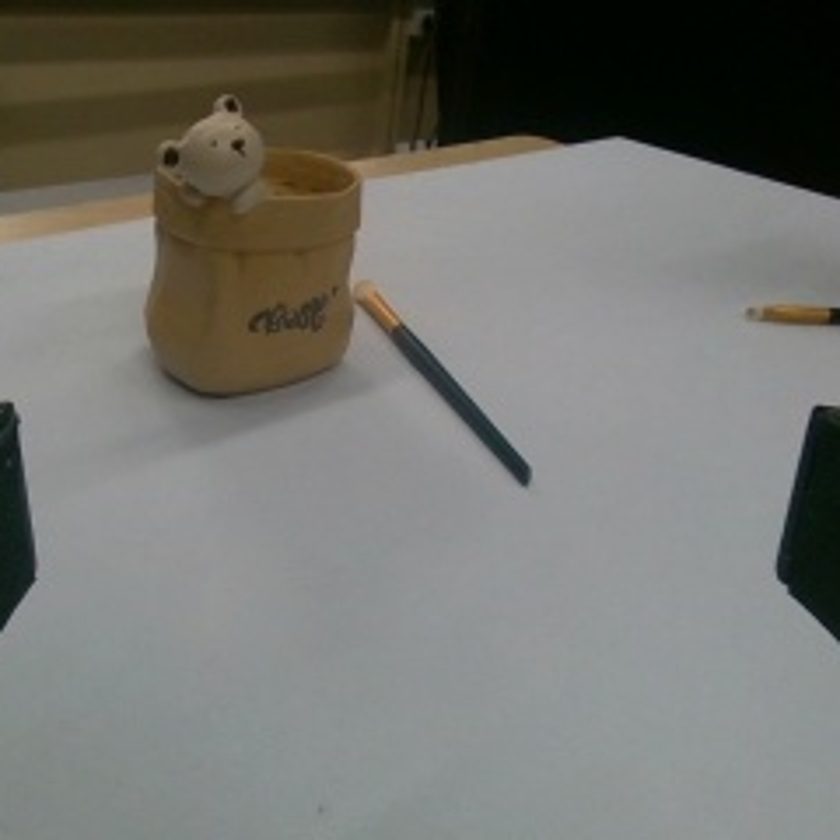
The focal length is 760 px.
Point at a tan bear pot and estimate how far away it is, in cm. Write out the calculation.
Pixel: (250, 285)
Opposite edges: (155, 265), (347, 279)
Span in the image = √((347 − 155)² + (279 − 265)²) = 193 px
Actual span ≈ 7.2 cm
Depth = focal length × actual span ÷ span in the image = 760 × 7.2 ÷ 193 = 28.4 cm
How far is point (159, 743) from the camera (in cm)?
17.2
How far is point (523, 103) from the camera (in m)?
1.452
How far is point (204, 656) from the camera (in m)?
0.192
